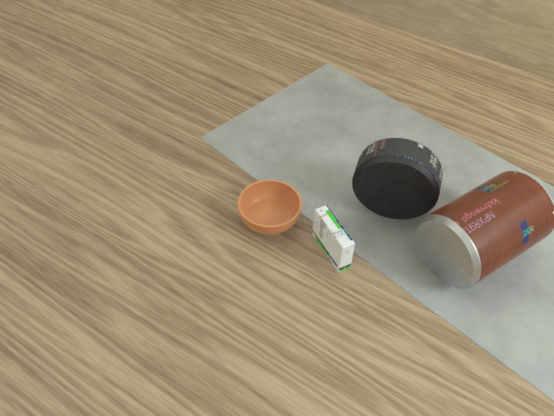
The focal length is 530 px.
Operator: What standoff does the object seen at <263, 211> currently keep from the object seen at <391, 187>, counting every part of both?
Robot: Approx. 5 cm.
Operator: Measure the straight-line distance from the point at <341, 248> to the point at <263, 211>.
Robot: Approx. 11 cm.
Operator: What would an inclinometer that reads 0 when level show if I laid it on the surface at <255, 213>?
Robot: Approx. 0°.
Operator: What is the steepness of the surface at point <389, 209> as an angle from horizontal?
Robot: Approx. 90°.
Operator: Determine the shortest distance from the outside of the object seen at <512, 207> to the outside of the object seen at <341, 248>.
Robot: Approx. 6 cm.
